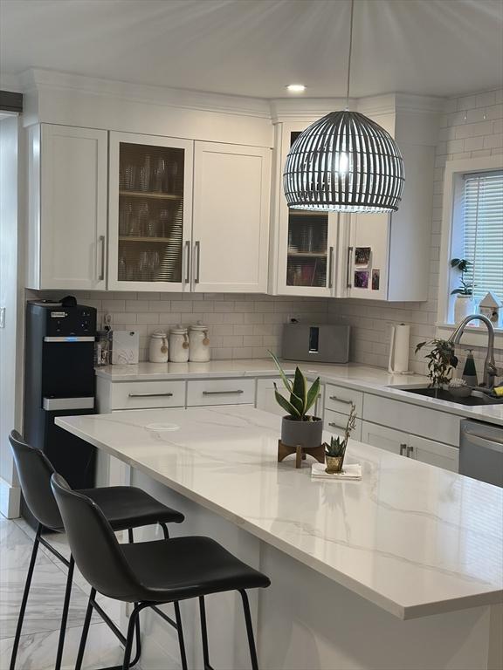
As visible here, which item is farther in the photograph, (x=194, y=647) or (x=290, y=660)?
(x=194, y=647)

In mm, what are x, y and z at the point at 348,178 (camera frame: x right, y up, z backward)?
(321, 517, -2736)

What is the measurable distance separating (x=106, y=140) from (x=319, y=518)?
330 centimetres

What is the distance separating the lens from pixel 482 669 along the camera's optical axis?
185cm

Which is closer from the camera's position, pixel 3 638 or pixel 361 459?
pixel 361 459

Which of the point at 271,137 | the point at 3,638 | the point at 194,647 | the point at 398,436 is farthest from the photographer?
the point at 271,137

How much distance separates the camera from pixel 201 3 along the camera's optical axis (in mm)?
3326

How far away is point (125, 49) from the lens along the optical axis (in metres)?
4.07

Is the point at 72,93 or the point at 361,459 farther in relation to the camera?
the point at 72,93

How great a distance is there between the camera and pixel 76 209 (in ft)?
15.8

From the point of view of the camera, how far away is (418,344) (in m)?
4.99

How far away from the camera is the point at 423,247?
5.11m

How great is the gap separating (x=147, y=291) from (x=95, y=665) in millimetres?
2377

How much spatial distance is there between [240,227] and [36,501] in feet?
9.32

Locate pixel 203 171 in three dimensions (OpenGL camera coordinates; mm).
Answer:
(-294, 1013, -5129)

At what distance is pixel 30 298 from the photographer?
5.02 metres

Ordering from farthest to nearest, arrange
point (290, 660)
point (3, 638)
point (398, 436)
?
point (398, 436) → point (3, 638) → point (290, 660)

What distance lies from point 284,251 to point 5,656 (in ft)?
9.63

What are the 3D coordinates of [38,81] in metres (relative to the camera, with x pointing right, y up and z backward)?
(-1.19, 1.42, -4.63)

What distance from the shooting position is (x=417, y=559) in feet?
6.13

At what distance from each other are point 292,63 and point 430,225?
1.45 m

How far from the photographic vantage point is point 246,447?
2.95m

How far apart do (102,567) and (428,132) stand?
12.1 ft
